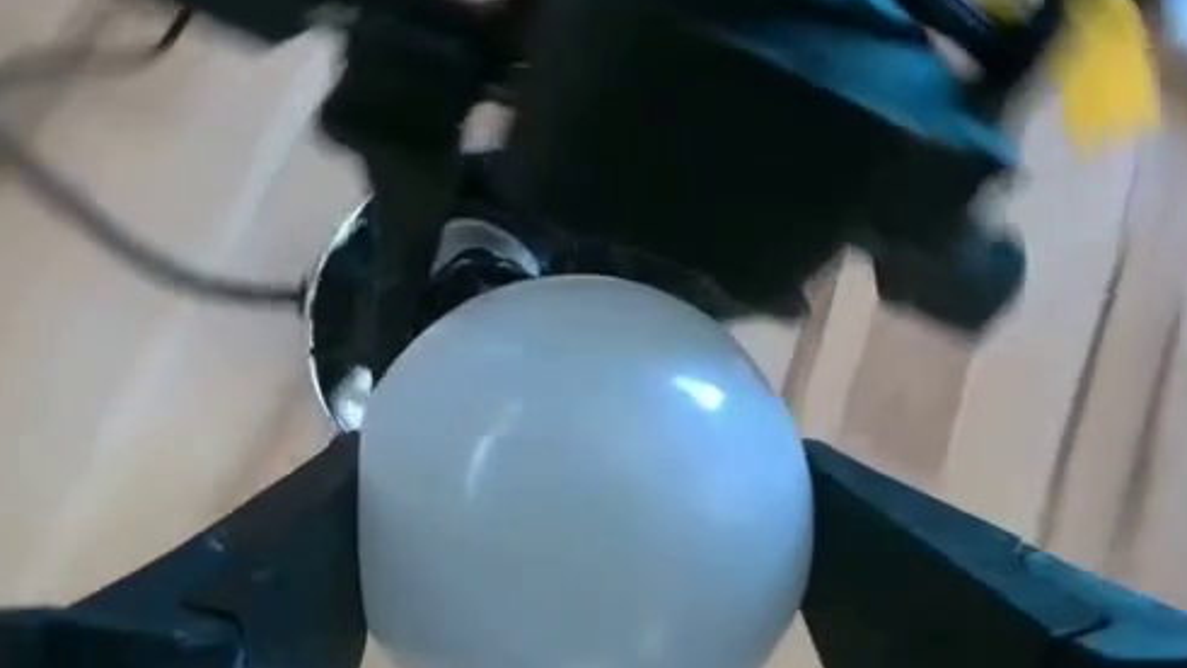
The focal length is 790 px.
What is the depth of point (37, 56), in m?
0.256
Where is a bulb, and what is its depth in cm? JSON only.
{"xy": [588, 482], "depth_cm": 8.3}
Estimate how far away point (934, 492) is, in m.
0.282
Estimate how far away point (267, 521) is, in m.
0.077
